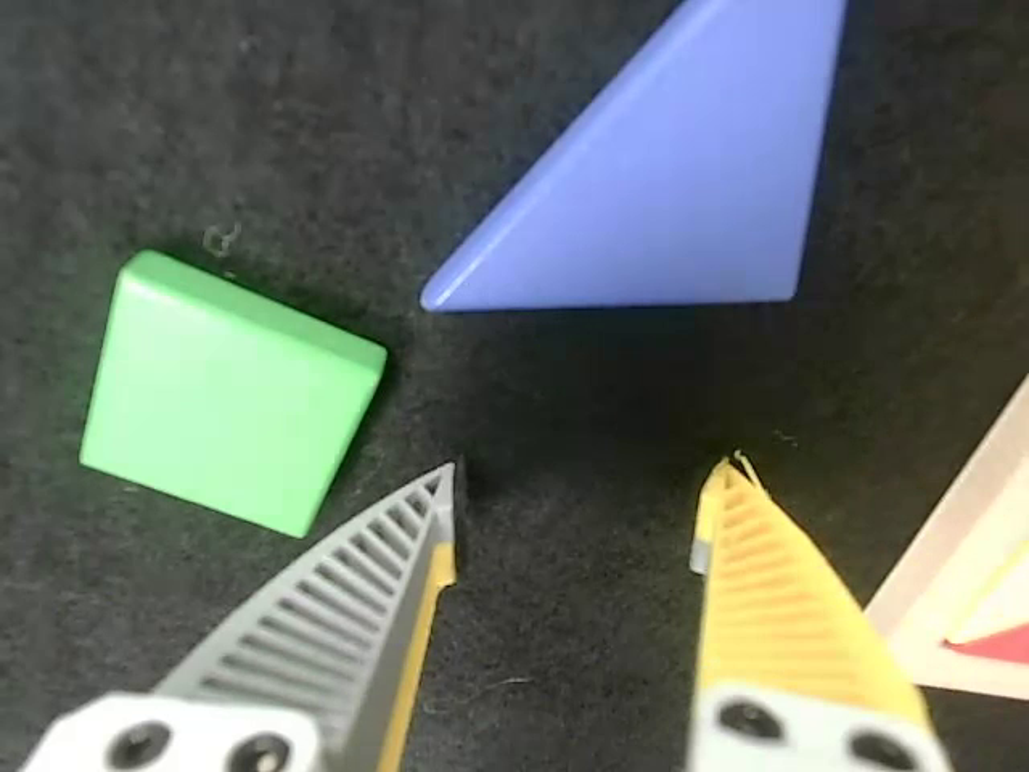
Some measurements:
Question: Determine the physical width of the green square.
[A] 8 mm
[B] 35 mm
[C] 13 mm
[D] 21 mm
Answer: B

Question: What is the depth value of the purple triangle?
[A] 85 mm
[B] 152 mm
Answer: A

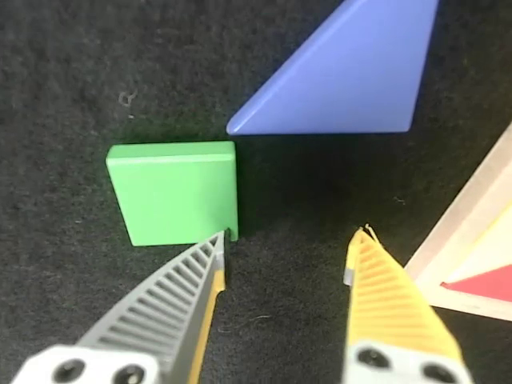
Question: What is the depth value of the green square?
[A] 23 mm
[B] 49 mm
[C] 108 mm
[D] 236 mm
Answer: C

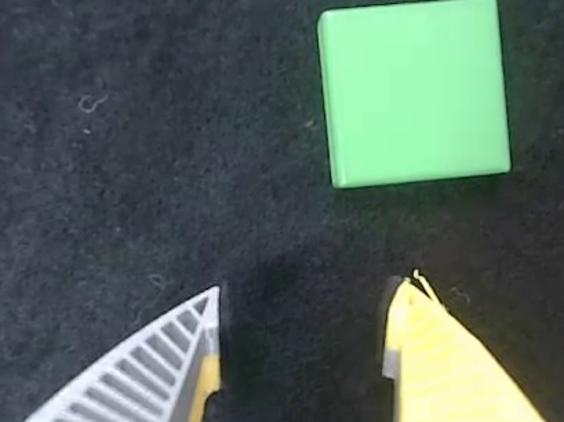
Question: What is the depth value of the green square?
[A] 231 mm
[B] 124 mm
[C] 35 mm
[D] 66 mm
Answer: B

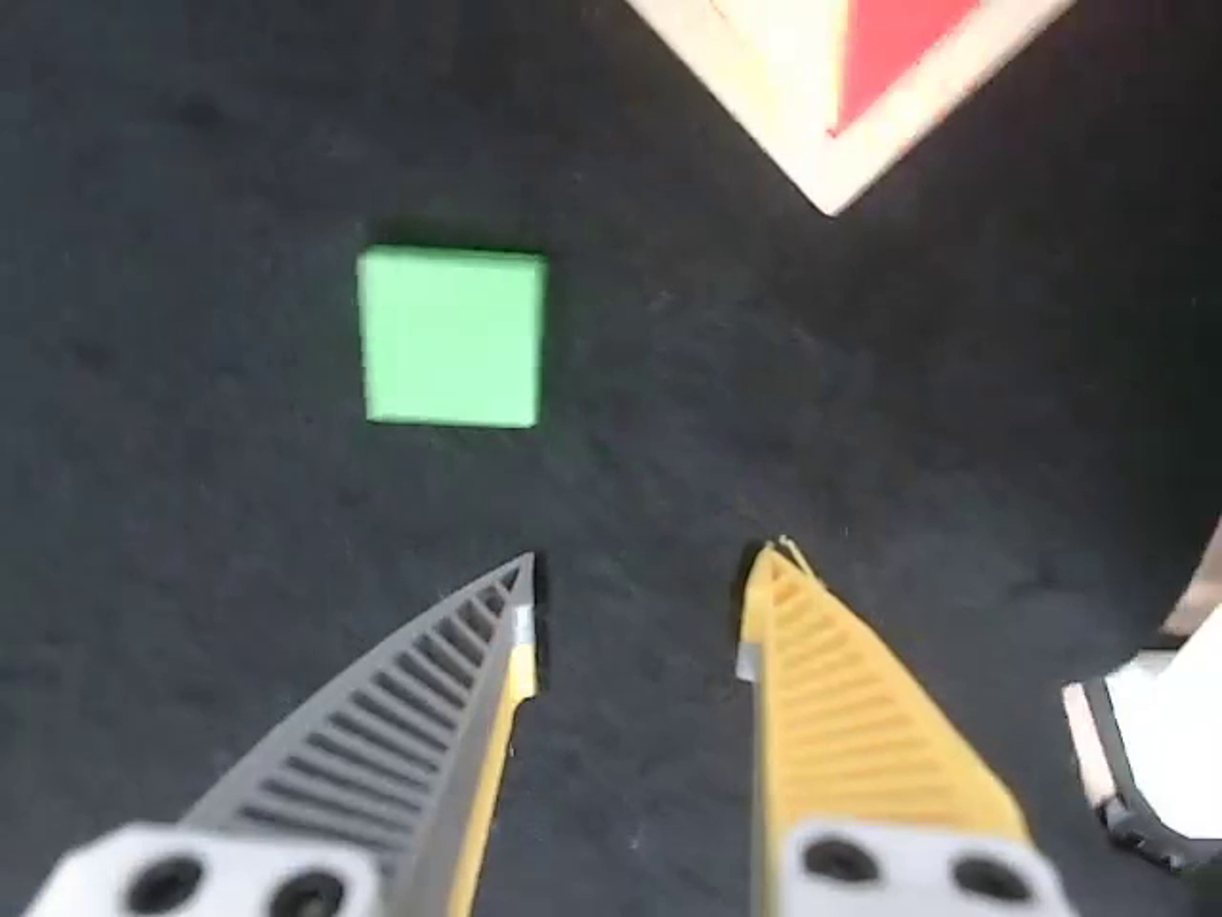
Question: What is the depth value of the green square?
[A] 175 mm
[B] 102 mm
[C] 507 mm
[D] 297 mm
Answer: A

